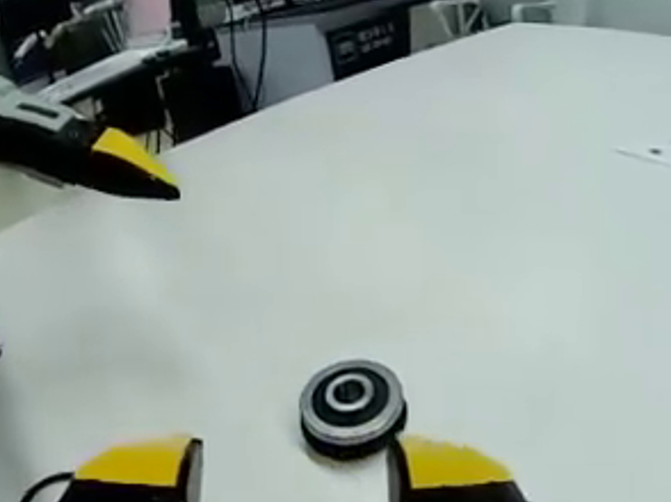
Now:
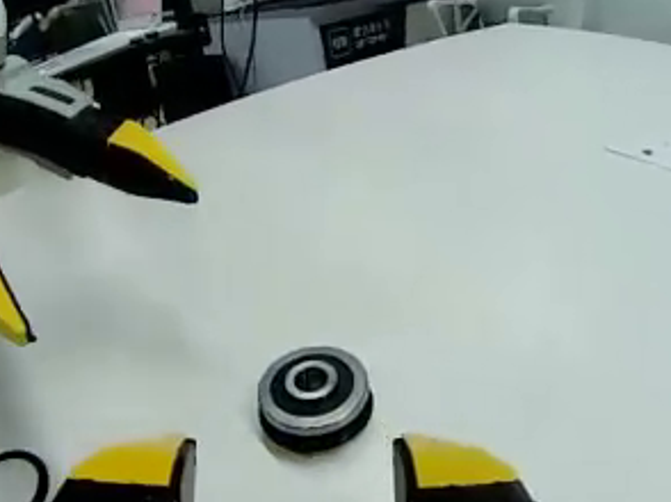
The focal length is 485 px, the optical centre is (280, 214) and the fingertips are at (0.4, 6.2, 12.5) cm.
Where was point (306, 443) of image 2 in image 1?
[345, 452]
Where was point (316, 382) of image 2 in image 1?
[354, 394]
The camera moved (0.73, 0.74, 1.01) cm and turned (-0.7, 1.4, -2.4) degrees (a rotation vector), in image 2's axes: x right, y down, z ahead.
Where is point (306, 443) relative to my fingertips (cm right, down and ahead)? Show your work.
Same point in image 1: (345, 452)
Lens distortion: too large to triangulate
Depth ≈ 15.8 cm
Right of the camera ≈ 0.9 cm
Down from the camera ≈ 8.1 cm
From the fingertips = (right, down, depth) - fingertips = (0.9, 8.1, 15.8) - (0.4, 6.2, 12.5) = (0.5, 1.9, 3.3) cm
If I closed now, would that point be between the fingertips? no
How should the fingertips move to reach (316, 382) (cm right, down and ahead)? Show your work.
Same point in image 1: (354, 394)
Lens distortion: too large to triangulate
Depth ≈ 17.1 cm
Right of the camera ≈ 1.3 cm
Down from the camera ≈ 6.2 cm
From the fingertips = (right, down, depth) - fingertips = (1.3, 6.2, 17.1) - (0.4, 6.2, 12.5) = (0.9, 0.0, 4.6) cm
If I closed now, would that point be between the fingertips? no
